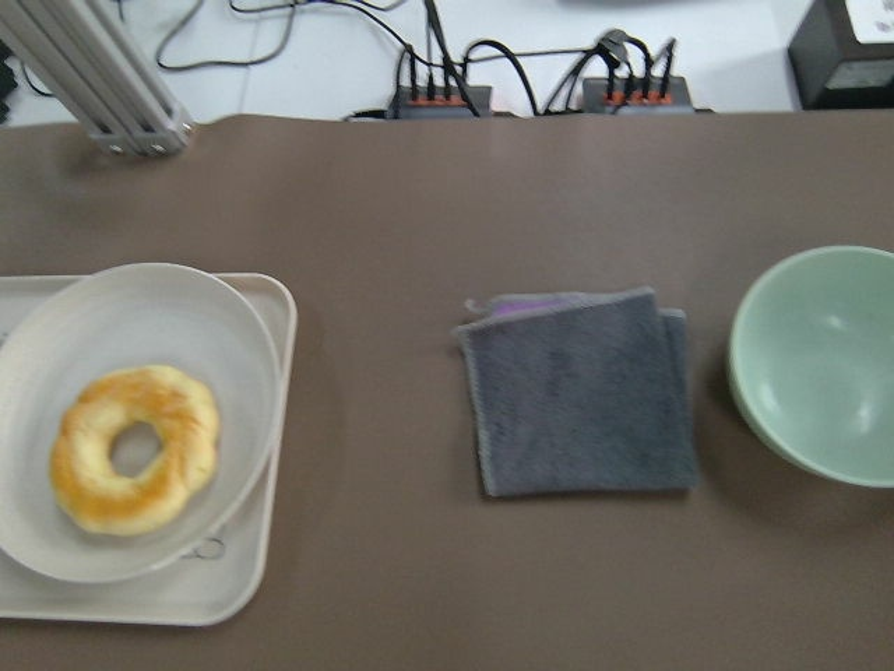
Robot gripper fingers open to 6 centimetres: is the grey cloth at pixel (579, 373) too wide to fit between them? Reply YES or NO.
YES
Toward the plate at pixel (144, 313): must the grey cloth at pixel (579, 373) shift left or right in the frame?
Left
With the tray at pixel (203, 587) as the fixed target, is the green bowl at pixel (812, 343) moved down or up in the image?
Down
Which horizontal direction in the frame leads the plate at pixel (144, 313) to the green bowl at pixel (812, 343)?
Right
Moving the green bowl at pixel (812, 343) toward the tray at pixel (203, 587): is that a move to the left or to the right in this view?
Left
Looking at the picture, is the tray at pixel (203, 587) down or up from the grey cloth at pixel (579, 373)? Just say which.
Down
